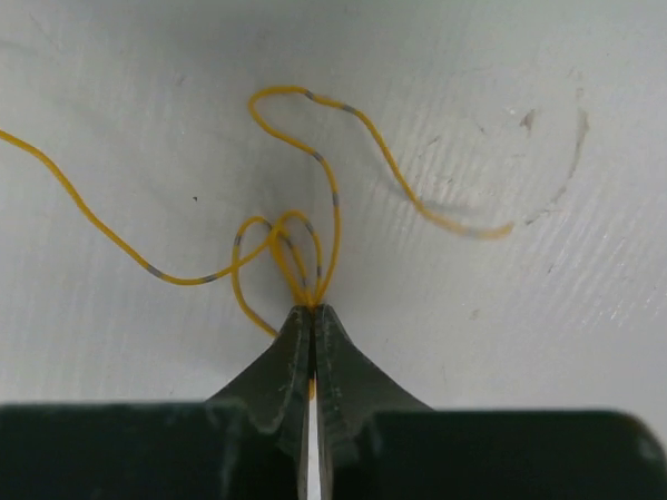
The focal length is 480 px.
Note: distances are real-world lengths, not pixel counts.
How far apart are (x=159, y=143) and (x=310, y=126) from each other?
0.04 metres

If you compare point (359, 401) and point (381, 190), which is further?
point (381, 190)

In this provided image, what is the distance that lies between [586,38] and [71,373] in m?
0.18

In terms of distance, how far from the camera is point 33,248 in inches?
5.55

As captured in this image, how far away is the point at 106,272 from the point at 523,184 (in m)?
0.13

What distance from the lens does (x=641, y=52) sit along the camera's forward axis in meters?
0.14

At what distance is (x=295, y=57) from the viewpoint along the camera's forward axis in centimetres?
13.0

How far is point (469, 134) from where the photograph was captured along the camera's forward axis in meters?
0.14

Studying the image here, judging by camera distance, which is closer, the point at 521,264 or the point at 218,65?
the point at 218,65

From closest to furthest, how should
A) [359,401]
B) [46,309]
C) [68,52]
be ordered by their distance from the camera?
[359,401] → [68,52] → [46,309]

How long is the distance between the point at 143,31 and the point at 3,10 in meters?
0.04

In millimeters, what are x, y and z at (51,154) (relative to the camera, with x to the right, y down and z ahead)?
(-81, -28, 134)

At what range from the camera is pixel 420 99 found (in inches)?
5.33

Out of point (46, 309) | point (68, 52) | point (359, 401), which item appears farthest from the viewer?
point (46, 309)

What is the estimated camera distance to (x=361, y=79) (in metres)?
0.13

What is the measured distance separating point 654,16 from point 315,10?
92 millimetres

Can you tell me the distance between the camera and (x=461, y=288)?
0.15 m

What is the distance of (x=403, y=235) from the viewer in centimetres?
14.6

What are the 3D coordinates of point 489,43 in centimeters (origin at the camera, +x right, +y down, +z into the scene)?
(4.2, -5.6, 13.2)

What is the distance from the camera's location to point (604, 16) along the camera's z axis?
13.2 centimetres

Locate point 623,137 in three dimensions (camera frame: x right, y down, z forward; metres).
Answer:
(0.084, -0.033, 0.141)

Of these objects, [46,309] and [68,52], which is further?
[46,309]

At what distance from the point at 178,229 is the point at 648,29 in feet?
0.47
